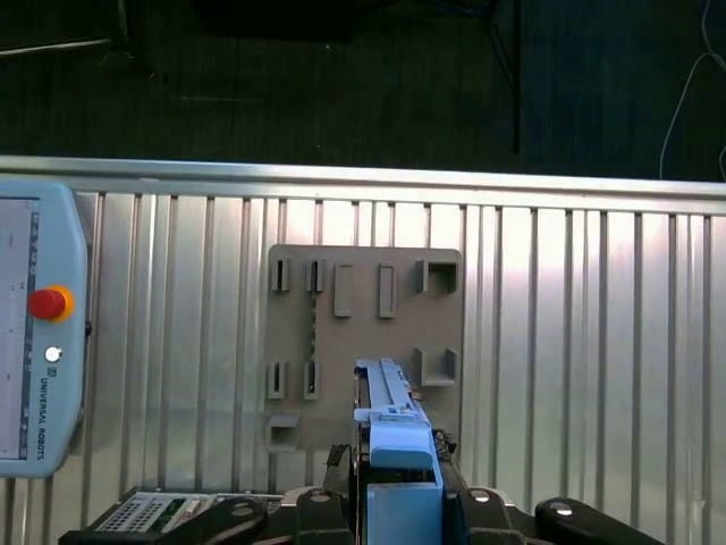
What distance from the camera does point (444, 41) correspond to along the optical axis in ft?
4.31

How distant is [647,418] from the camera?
493 millimetres

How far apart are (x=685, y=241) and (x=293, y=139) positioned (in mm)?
1042

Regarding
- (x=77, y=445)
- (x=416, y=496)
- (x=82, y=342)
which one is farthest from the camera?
(x=77, y=445)

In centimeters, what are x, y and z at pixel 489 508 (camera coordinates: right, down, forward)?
(3.1, 5.6, 10.9)

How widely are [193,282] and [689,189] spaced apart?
0.56m

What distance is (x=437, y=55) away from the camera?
51.68 inches

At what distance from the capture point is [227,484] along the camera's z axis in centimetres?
47.6

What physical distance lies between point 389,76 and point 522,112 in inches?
15.96

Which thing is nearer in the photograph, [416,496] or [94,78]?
[416,496]

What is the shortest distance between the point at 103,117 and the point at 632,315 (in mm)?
1404

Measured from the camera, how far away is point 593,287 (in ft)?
1.63

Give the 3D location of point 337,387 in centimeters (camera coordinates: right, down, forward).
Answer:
(-2.6, 11.6, 47.9)

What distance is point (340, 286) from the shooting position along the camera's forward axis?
471 millimetres

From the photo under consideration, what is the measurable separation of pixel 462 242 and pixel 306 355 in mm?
209

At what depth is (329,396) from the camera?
0.48m

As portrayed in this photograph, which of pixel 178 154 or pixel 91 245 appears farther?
pixel 178 154

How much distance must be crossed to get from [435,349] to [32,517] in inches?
18.35

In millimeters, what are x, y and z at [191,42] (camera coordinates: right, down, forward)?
(-497, -689, 1301)

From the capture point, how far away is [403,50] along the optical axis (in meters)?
1.31

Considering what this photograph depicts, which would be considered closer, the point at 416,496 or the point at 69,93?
the point at 416,496

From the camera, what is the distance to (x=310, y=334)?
47.8 cm

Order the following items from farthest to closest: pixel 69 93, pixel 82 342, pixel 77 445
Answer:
pixel 69 93 > pixel 77 445 > pixel 82 342
